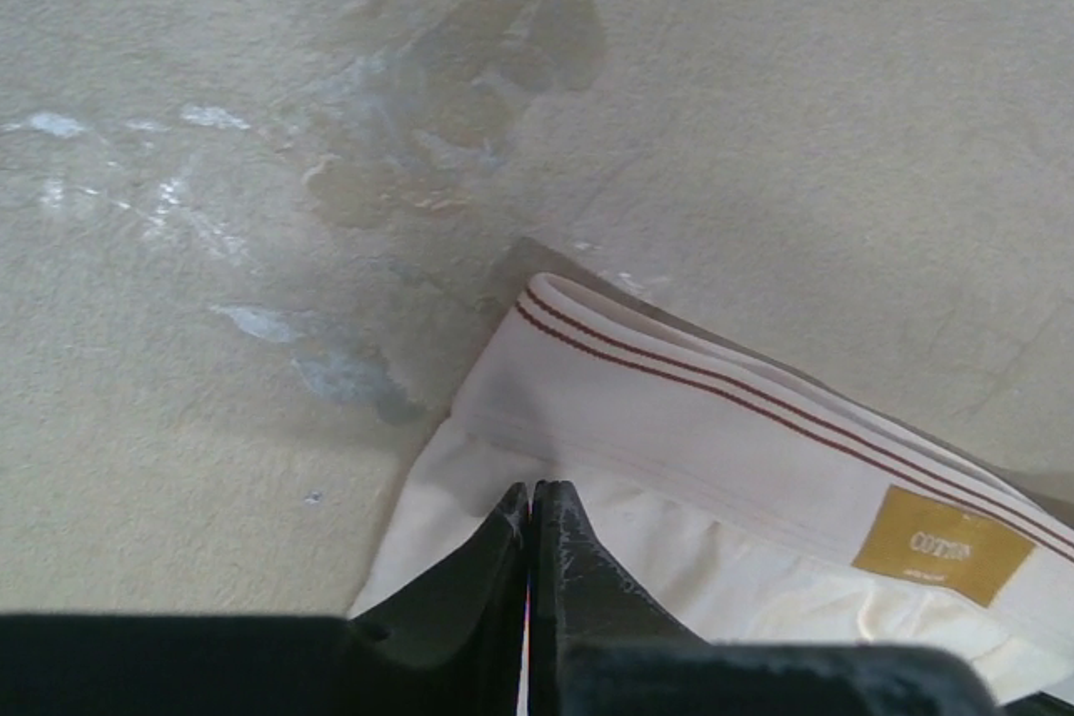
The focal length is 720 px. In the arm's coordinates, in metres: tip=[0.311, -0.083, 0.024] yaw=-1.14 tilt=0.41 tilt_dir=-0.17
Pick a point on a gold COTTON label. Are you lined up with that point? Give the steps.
Gold COTTON label: at (939, 546)
Spot straight below the gripper: (536, 465)
Offset right in the picture ≈ 0.111 m
Offset up in the picture ≈ -0.041 m
Picture right, in the arm's axes = (cos(yaw), sin(yaw)) = (cos(-1.14), sin(-1.14)) = (0.418, -0.909)
Picture up, in the arm's axes = (-sin(yaw), cos(yaw)) = (0.909, 0.418)
Move = offset right * picture right + offset up * picture up = 0.111 * (0.418, -0.909) + (-0.041) * (0.909, 0.418) = (0.009, -0.118) m
Target = tip + move = (0.311, -0.083) + (0.009, -0.118) = (0.320, -0.201) m
Distance to move = sqrt(0.009^2 + (-0.118)^2) = 0.118 m
Lined up (within 0.02 m)? 0.118 >= 0.02, so no
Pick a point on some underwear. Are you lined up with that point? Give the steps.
Underwear: at (801, 524)
Spot straight below the gripper: (536, 465)
Offset right in the picture ≈ 0.068 m
Offset up in the picture ≈ -0.028 m
Picture right, in the arm's axes = (cos(yaw), sin(yaw)) = (cos(-1.14), sin(-1.14)) = (0.418, -0.909)
Picture up, in the arm's axes = (-sin(yaw), cos(yaw)) = (0.909, 0.418)
Move = offset right * picture right + offset up * picture up = 0.068 * (0.418, -0.909) + (-0.028) * (0.909, 0.418) = (0.003, -0.074) m
Target = tip + move = (0.311, -0.083) + (0.003, -0.074) = (0.314, -0.157) m
Distance to move = sqrt(0.003^2 + (-0.074)^2) = 0.074 m
Lined up (within 0.02 m)? 0.074 >= 0.02, so no
